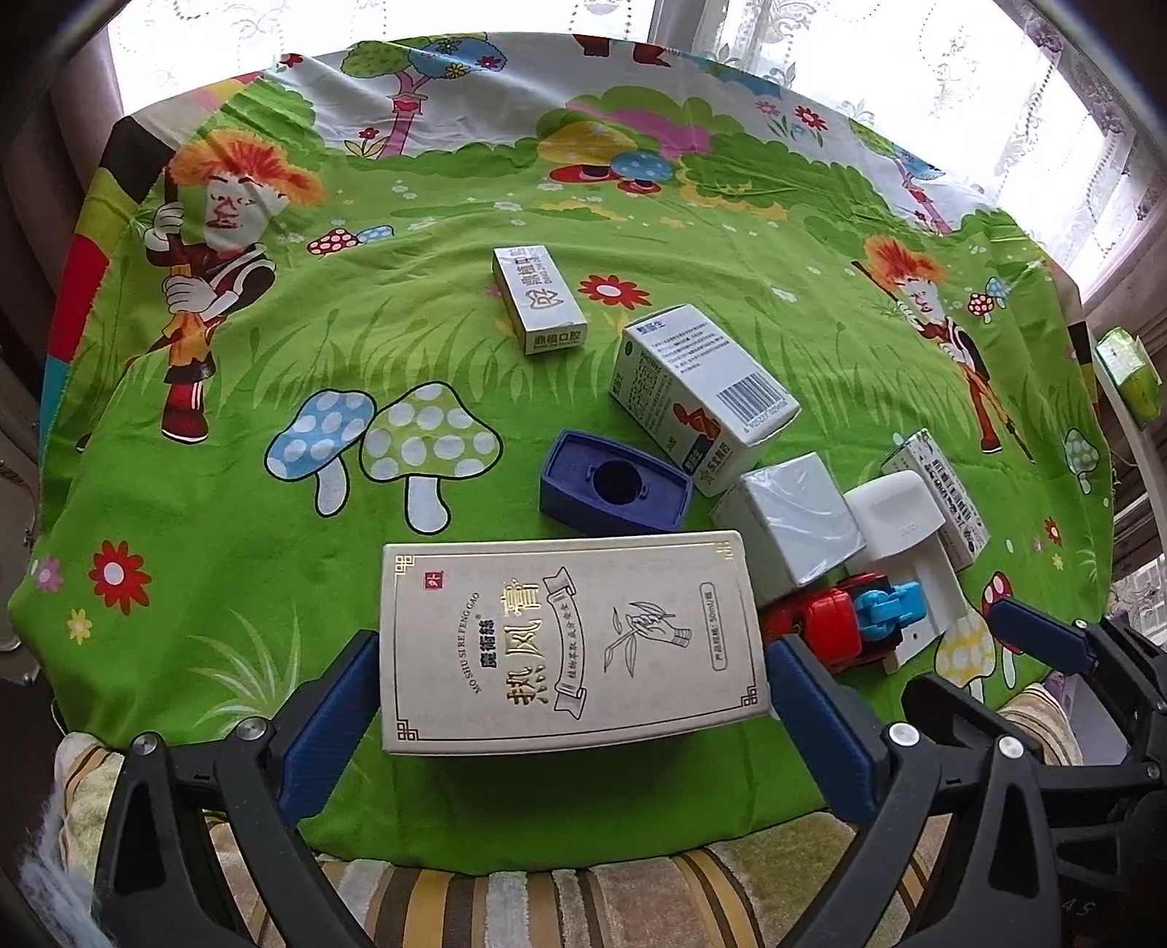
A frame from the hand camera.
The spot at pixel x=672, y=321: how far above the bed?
Its height is 3.8 cm.

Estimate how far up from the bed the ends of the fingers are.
I'd estimate 2.1 cm.

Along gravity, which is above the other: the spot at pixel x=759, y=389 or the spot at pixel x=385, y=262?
The spot at pixel x=759, y=389 is higher.

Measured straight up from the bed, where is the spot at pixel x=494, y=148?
Its height is 1.9 cm.

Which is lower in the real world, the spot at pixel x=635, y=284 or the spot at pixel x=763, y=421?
The spot at pixel x=635, y=284 is lower.

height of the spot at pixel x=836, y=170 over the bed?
It's 5.5 cm up.

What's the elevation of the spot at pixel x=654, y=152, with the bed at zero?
It's 2.3 cm up.

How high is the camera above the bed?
The camera is at 15.2 cm.

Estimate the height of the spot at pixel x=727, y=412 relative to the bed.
It's 3.9 cm up.

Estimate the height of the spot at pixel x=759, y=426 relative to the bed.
Its height is 3.9 cm.

